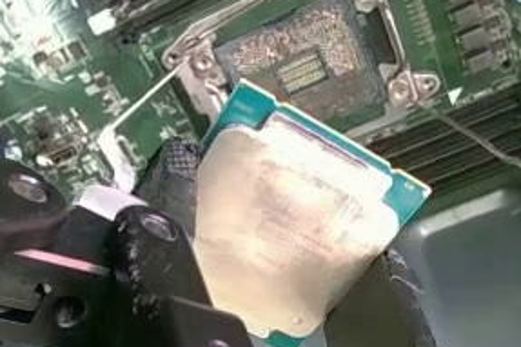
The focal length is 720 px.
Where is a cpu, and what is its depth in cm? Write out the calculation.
Location: (296, 218)
Edges: (197, 173), (360, 271)
Size in the image = sqrt((360 - 197)**2 + (271 - 173)**2) = 190 px
True size ~ 4.0 cm
Depth = focal length * true size / size in the image = 720 * 4.0 / 190 = 15.2 cm
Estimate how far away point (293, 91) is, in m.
0.309
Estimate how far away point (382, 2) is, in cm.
28.4
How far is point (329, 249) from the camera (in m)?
0.149
